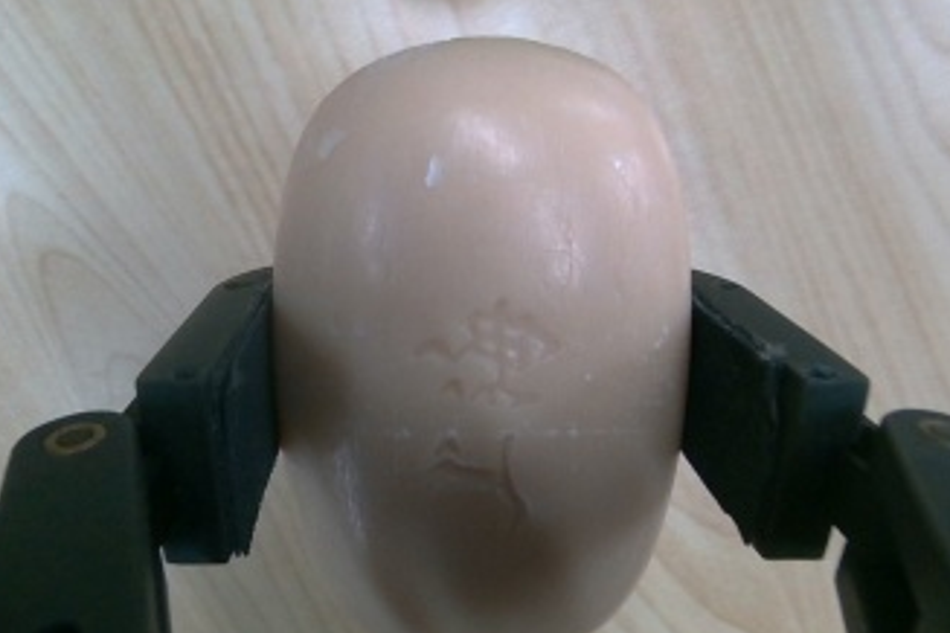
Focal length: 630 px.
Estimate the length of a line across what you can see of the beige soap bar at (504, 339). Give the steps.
True span ≈ 5.7 cm
Endpoints: (277, 339), (687, 339)
Apparent span = 687 − 277 = 410 px
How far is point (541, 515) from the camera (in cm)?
8.3
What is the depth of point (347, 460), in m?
0.084
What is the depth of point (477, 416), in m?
0.079
